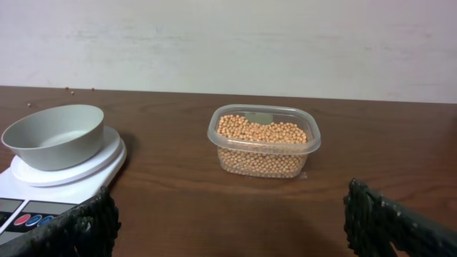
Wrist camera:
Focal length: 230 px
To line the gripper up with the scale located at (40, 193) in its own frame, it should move 23.5 cm left and 12.5 cm down.
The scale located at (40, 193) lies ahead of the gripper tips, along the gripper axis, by 15.5 cm.
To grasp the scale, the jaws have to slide left.
